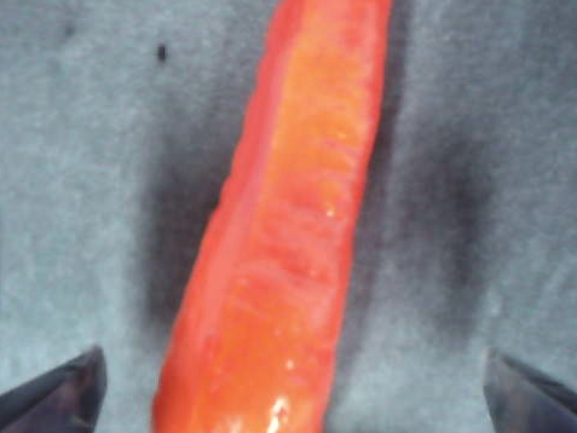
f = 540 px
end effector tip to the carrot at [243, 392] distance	2.5 cm
